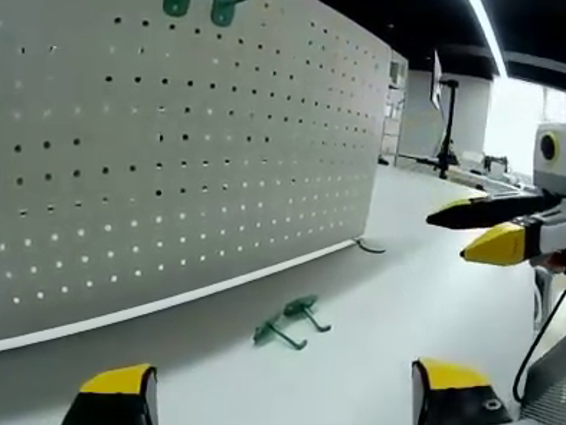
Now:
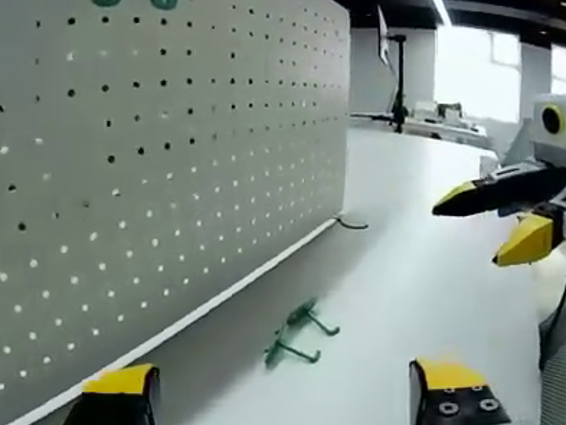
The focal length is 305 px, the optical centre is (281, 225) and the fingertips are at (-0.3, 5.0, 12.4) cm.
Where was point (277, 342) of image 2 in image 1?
[268, 324]
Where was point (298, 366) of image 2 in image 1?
[285, 349]
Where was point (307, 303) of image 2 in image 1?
[305, 298]
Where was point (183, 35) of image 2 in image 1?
[234, 49]
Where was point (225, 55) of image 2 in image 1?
[268, 72]
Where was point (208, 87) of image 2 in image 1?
[249, 96]
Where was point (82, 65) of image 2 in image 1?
[148, 60]
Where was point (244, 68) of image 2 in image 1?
[283, 85]
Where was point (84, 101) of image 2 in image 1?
[143, 88]
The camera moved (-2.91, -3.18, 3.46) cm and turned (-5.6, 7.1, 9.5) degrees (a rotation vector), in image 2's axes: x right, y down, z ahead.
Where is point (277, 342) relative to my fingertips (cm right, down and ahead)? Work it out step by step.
Same point in image 1: (268, 324)
Lens distortion: small
Without the rotation = (268, 324) rotated by (5.6, -7.1, -9.5) degrees = (245, 297)
Disparity in y = 297 - 342 = -45 px
Pixels from centre = 297 - 225 = 72 px
Depth = (focal length * move down - pixels from centre * move ahead) / disparity = (305 * (-3.18) - 72 * 3.46) / (-45) = (-969.9 - 249.12) / (-45) = -1219.02 / (-45) = 27.1 cm
Right of the camera ~ -0.4 cm
Down from the camera ~ 10.9 cm
From the fingertips = (right, down, depth) - fingertips = (-0.4, 10.9, 27.1) - (-0.3, 5.0, 12.4) = (-0.1, 5.9, 14.7) cm
Would the fingertips close on that exact spot? no
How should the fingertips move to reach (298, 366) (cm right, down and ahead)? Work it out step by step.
Same point in image 1: (285, 349)
Lens distortion: too large to triangulate
Estimated depth ~ 24.9 cm
Right of the camera ~ 1.5 cm
Down from the camera ~ 12.5 cm
From the fingertips = (right, down, depth) - fingertips = (1.5, 12.5, 24.9) - (-0.3, 5.0, 12.4) = (1.8, 7.5, 12.5) cm
Would the fingertips close on that exact spot? no
